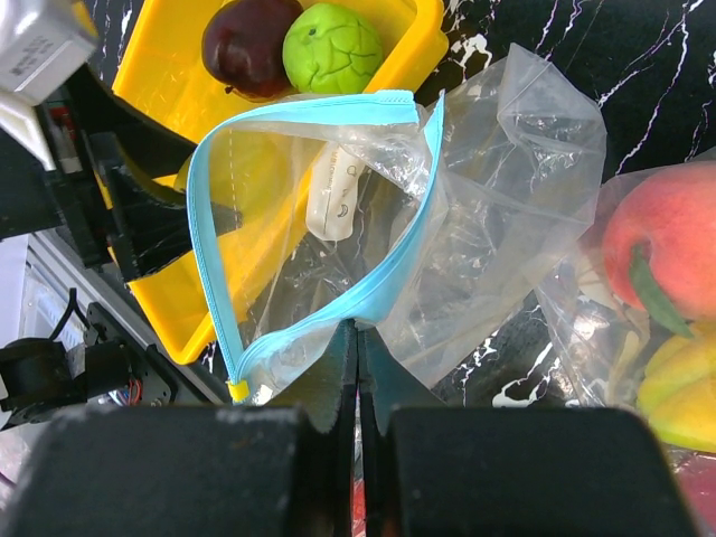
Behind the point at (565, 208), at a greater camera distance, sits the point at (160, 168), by 2 inches.
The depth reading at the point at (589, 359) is 11 inches.
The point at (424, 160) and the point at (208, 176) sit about 4 inches from each other.
